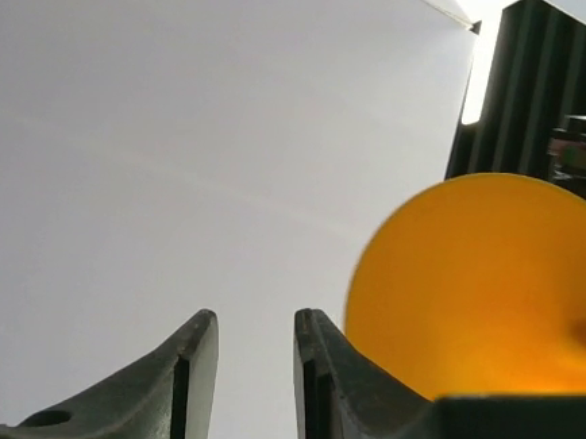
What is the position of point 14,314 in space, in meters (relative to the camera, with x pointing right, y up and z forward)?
(-0.316, -0.107, 0.588)

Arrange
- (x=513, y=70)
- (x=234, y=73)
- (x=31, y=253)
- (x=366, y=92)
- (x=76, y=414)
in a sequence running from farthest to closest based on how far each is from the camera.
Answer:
(x=513, y=70) → (x=366, y=92) → (x=234, y=73) → (x=31, y=253) → (x=76, y=414)

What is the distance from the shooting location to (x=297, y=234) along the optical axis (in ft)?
2.480

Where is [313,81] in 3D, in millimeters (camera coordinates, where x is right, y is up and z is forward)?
(30, 196, 774)

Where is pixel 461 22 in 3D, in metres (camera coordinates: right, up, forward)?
(0.278, 0.326, 0.902)

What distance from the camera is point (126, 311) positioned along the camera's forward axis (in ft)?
2.112

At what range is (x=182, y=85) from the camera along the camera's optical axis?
686 millimetres

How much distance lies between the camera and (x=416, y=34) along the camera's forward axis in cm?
86.1

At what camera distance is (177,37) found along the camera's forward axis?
685mm

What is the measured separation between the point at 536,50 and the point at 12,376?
42.84 inches

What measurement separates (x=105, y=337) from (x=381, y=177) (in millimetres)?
460

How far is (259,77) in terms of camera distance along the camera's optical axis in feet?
2.415

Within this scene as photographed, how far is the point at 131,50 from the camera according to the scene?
0.658 metres

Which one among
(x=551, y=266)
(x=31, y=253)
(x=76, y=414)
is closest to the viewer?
(x=76, y=414)

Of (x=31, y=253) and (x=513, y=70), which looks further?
(x=513, y=70)

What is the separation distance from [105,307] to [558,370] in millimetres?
545

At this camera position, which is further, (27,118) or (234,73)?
(234,73)

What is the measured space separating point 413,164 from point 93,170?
485mm

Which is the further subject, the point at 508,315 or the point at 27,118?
the point at 27,118

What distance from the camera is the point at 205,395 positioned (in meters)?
0.113

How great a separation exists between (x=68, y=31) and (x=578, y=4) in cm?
86.5

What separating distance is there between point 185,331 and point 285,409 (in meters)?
0.664

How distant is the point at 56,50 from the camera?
0.619 m
